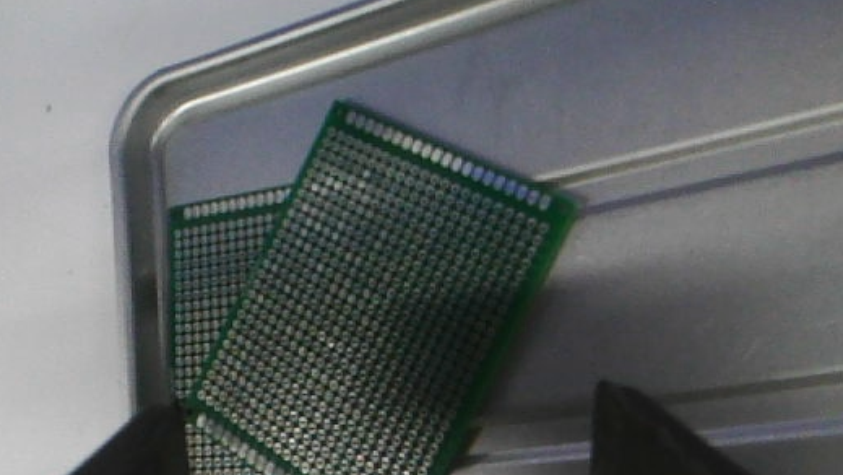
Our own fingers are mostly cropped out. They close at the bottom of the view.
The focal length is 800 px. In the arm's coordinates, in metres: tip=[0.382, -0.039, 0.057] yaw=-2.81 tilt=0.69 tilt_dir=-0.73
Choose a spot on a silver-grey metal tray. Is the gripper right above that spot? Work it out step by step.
Silver-grey metal tray: pixel (679, 56)
Spot straight below the gripper: (485, 446)
Offset right in the image: about 0.044 m
Offset up in the image: about 0.075 m
Image right, in the arm's axes = (cos(yaw), sin(yaw)) = (cos(-2.81), sin(-2.81)) = (-0.946, -0.326)
Image up, in the arm's axes = (-sin(yaw), cos(yaw)) = (0.326, -0.946)
Move = offset right * image right + offset up * image up = 0.044 * (-0.946, -0.326) + 0.075 * (0.326, -0.946) = (-0.017, -0.085) m
Target = tip + move = (0.382, -0.039) + (-0.017, -0.085) = (0.365, -0.124) m
Length of the move = sqrt((-0.017)^2 + (-0.085)^2) = 0.087 m
Lined up (within 0.02 m)? 0.087 >= 0.02, so no
